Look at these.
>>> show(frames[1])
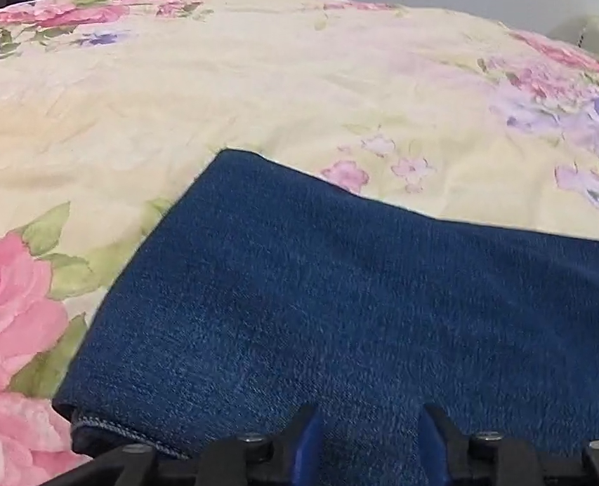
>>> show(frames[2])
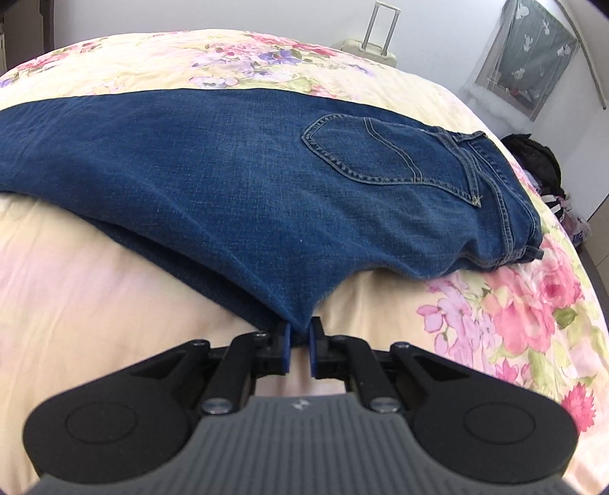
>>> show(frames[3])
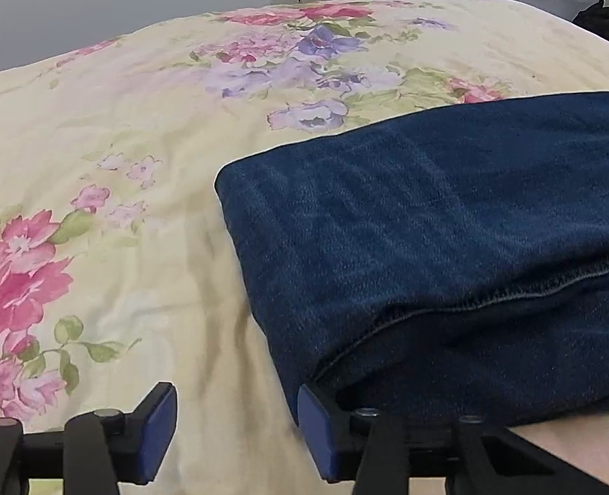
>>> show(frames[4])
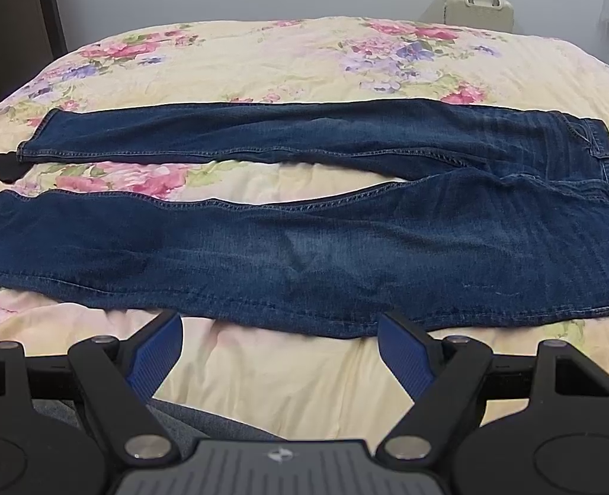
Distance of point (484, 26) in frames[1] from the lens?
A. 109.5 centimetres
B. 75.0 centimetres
B. 75.0 centimetres
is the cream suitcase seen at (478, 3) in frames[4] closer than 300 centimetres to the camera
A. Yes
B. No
A. Yes
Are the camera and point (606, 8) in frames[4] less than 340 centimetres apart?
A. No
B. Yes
B. Yes
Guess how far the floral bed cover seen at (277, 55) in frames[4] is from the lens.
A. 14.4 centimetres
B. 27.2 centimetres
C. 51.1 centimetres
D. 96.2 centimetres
D. 96.2 centimetres
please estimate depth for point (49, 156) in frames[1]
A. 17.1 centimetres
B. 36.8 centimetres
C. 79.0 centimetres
B. 36.8 centimetres
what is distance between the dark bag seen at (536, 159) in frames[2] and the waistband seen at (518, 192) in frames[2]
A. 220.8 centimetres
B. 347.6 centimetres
A. 220.8 centimetres
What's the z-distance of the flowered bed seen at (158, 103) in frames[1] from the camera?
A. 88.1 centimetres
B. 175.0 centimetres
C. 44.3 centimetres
C. 44.3 centimetres
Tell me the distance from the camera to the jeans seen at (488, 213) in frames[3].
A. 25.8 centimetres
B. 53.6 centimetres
A. 25.8 centimetres
